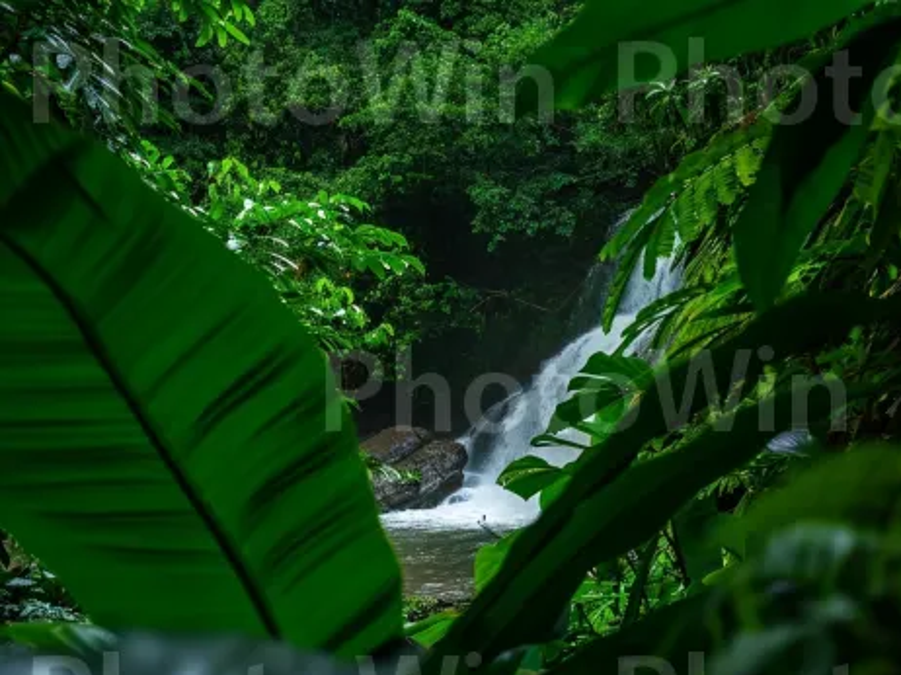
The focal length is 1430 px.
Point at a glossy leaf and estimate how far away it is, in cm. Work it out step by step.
Pixel: (808, 170)
Opposite edges: (745, 287), (886, 22)
Size in pixels = √((886 − 745)² + (287 − 22)²) = 300 px
Real size ≈ 41.0 cm
Distance = focal length × real size ÷ size in pixels = 1430 × 41.0 ÷ 300 = 195.4 cm
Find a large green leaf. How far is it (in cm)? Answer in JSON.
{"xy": [648, 484], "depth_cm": 196.4}
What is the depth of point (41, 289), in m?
2.018
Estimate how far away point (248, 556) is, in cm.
205.7
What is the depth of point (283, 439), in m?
2.055
